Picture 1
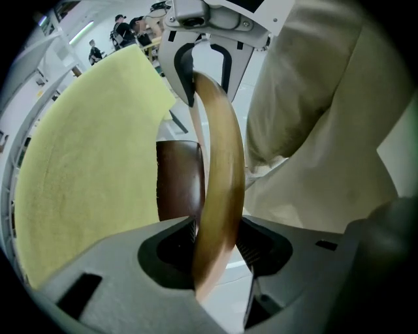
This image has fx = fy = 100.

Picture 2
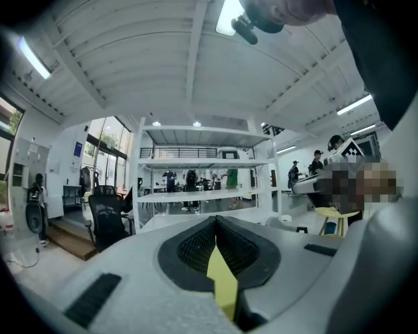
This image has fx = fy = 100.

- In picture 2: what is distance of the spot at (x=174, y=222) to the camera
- Close to 1.184 m.
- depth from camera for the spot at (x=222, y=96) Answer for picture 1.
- 0.108 m or so.
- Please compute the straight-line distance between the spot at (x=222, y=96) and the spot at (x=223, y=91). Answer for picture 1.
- They're about 0.016 m apart.
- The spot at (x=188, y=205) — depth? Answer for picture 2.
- The spot at (x=188, y=205) sits about 3.248 m away.
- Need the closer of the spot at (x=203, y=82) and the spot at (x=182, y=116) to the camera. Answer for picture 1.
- The nearer one is the spot at (x=203, y=82).
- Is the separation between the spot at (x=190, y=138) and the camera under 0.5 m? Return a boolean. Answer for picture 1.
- false
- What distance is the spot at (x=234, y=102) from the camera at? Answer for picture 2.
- 1.978 m from the camera.
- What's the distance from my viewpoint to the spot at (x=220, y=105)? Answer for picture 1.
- Close to 0.102 m.
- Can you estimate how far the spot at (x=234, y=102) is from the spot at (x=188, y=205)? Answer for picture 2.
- Around 3.303 m.
